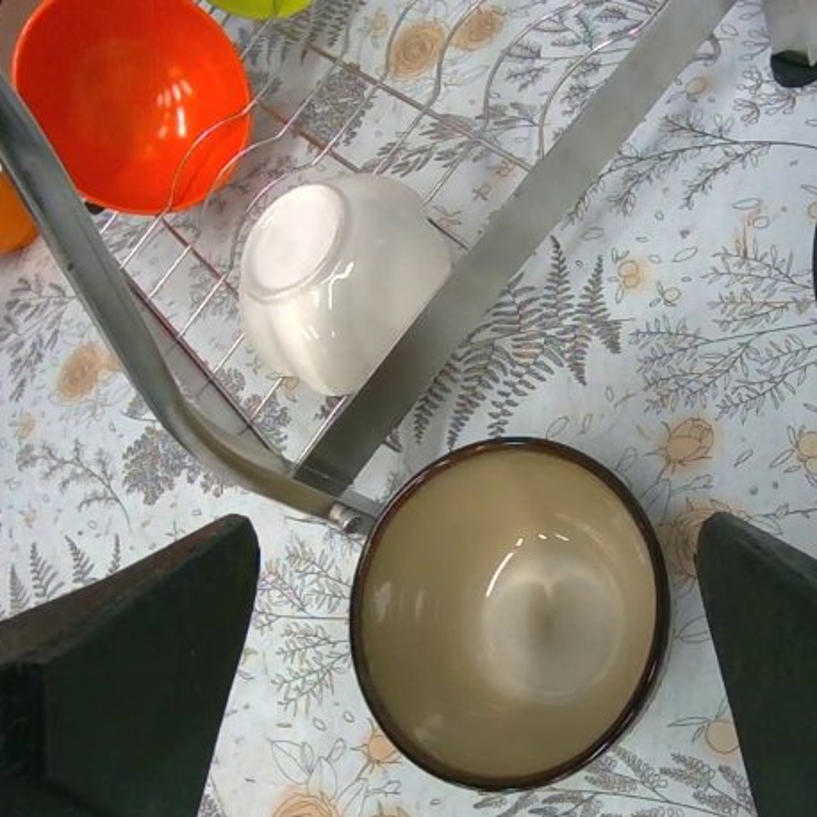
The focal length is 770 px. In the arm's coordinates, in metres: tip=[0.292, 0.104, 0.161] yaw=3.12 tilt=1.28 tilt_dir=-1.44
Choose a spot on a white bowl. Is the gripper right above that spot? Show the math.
White bowl: pixel (343, 257)
Where the gripper would land: (659, 619)
Gap right in the picture ≈ -0.090 m
Gap up in the picture ≈ 0.130 m
Picture right, in the arm's axes = (cos(yaw), sin(yaw)) = (cos(3.12), sin(3.12)) = (-1.000, 0.022)
Picture up, in the arm's axes = (-sin(yaw), cos(yaw)) = (-0.022, -1.000)
Move = gap right · picture right + gap up · picture up = -0.090 · (-1.000, 0.022) + 0.130 · (-0.022, -1.000) = (0.087, -0.132) m
Goal = tip + move = (0.292, 0.104) + (0.087, -0.132) = (0.379, -0.028) m
Length of the move = √(0.087² + (-0.132)²) = 0.158 m
Lined up (within 0.02 m)? 0.158 ≥ 0.02, so no
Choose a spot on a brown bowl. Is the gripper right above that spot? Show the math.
Brown bowl: pixel (512, 602)
Where the gripper would land: (659, 619)
Gap right in the picture ≈ -0.060 m
Gap up in the picture ≈ 0.012 m
Picture right, in the arm's axes = (cos(yaw), sin(yaw)) = (cos(3.12), sin(3.12)) = (-1.000, 0.022)
Picture up, in the arm's axes = (-sin(yaw), cos(yaw)) = (-0.022, -1.000)
Move = gap right · picture right + gap up · picture up = -0.060 · (-1.000, 0.022) + 0.012 · (-0.022, -1.000) = (0.060, -0.013) m
Goal = tip + move = (0.292, 0.104) + (0.060, -0.013) = (0.352, 0.091) m
Length of the move = √(0.060² + (-0.013)²) = 0.061 m
Lined up (within 0.02 m)? 0.061 ≥ 0.02, so no
